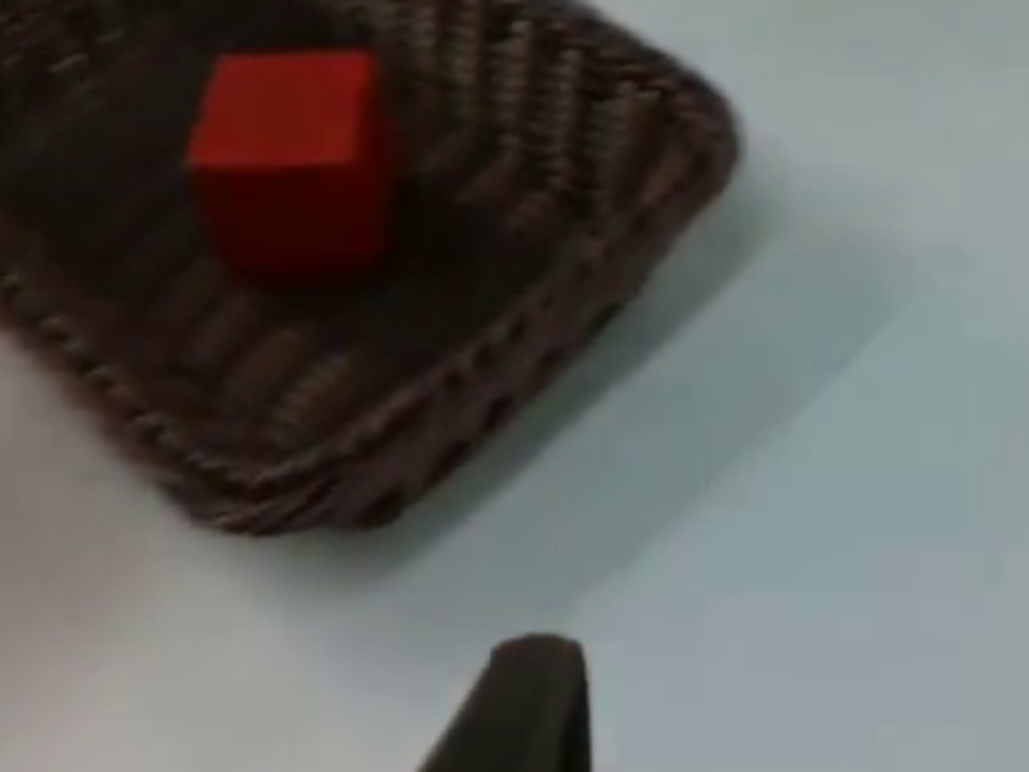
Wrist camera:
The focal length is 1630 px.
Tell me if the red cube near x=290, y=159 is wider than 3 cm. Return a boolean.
True
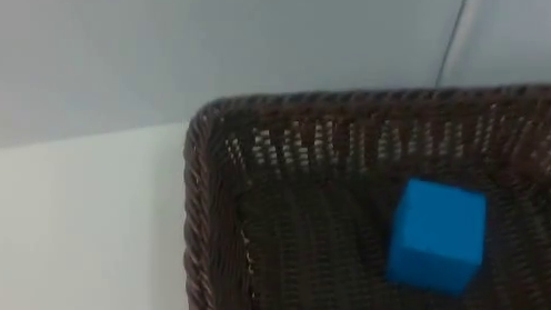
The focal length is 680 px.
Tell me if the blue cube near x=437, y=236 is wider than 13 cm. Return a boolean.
False
